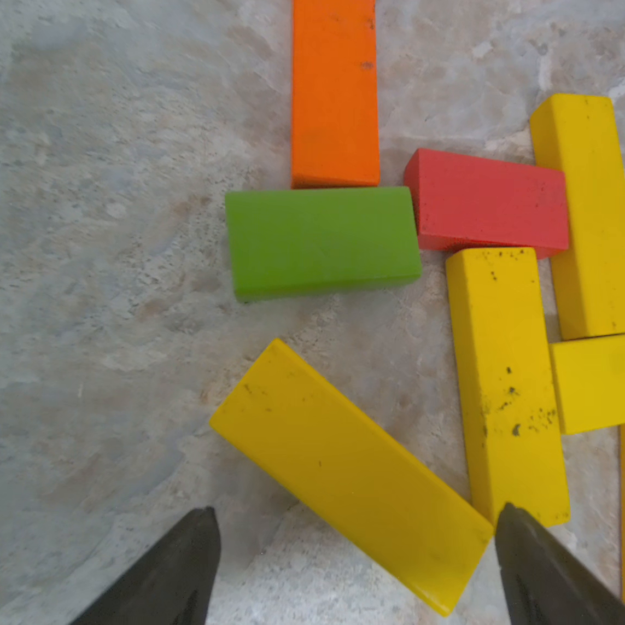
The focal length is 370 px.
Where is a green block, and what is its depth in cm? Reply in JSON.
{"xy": [323, 241], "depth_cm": 11.2}
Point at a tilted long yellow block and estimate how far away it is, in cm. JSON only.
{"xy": [348, 475], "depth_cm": 10.4}
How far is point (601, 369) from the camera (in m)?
0.133
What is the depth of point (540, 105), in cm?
15.0
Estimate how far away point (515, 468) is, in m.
0.120
